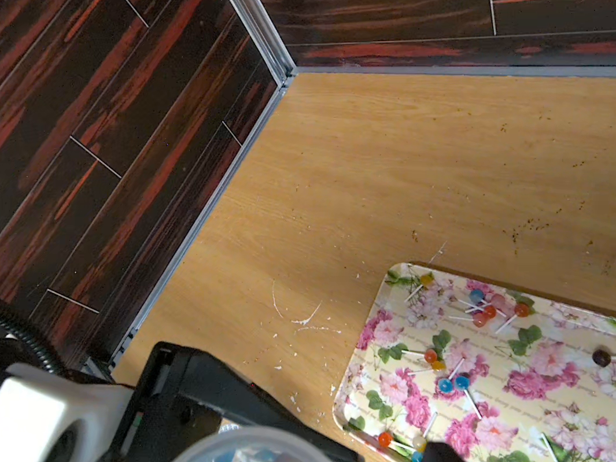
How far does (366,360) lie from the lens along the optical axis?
0.495 metres

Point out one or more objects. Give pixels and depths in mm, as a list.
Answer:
- floral tray [607,443]: 369 mm

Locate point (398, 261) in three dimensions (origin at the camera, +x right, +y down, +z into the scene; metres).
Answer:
(0.121, 0.039, 0.546)

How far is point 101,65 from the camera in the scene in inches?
24.50

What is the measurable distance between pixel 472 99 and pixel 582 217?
234 millimetres

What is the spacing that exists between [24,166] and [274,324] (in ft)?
1.494

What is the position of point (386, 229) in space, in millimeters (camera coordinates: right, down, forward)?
(110, -1, 578)

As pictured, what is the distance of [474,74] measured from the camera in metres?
0.645

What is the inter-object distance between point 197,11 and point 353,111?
0.347 m

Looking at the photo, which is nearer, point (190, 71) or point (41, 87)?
point (41, 87)

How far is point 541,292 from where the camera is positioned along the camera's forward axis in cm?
45.7

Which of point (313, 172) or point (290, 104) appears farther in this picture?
point (290, 104)

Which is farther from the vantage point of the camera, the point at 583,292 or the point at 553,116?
the point at 553,116

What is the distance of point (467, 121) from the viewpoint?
0.608 m

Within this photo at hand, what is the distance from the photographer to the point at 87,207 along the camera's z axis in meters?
0.659

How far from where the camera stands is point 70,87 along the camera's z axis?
0.593 meters

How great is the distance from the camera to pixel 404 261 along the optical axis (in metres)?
0.541

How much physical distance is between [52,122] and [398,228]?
1.830 ft
